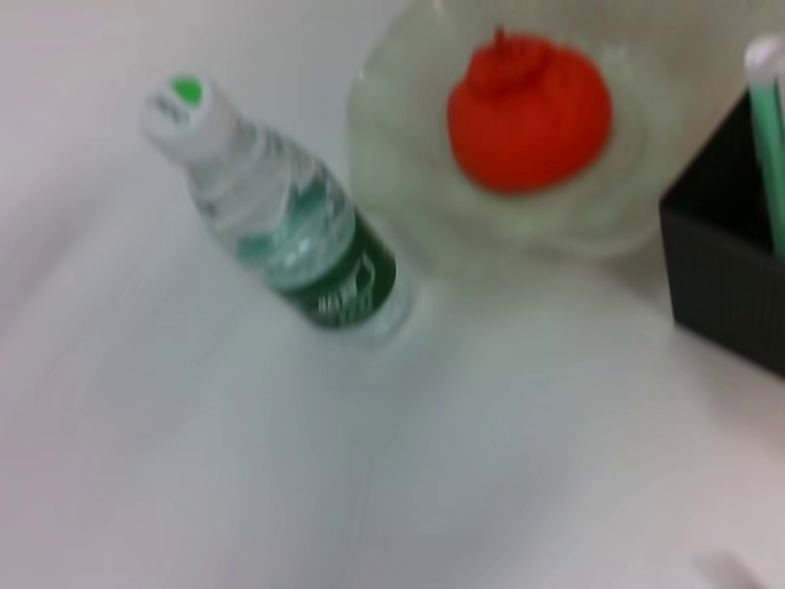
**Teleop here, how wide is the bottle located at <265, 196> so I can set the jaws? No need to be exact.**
It measures about 6 cm.

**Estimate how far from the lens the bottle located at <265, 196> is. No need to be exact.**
It's roughly 30 cm from the lens.

